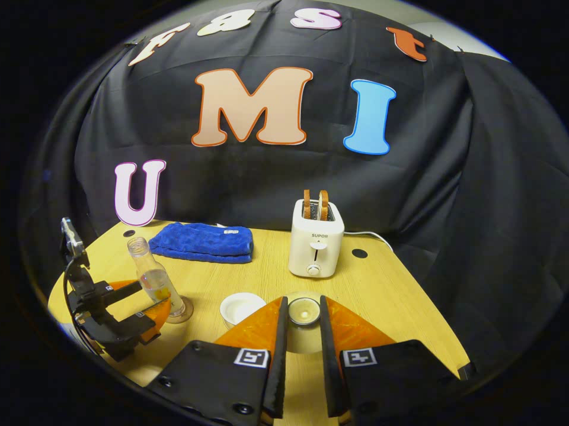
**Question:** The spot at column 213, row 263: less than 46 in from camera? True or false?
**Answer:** true

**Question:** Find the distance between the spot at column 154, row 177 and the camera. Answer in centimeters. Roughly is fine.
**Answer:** 61 cm

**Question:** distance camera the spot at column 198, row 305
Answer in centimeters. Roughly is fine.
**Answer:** 35 cm

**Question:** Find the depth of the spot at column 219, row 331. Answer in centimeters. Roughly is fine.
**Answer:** 29 cm

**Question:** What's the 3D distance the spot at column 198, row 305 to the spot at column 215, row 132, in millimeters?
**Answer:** 571 mm

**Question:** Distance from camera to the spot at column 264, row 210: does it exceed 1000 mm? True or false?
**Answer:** false

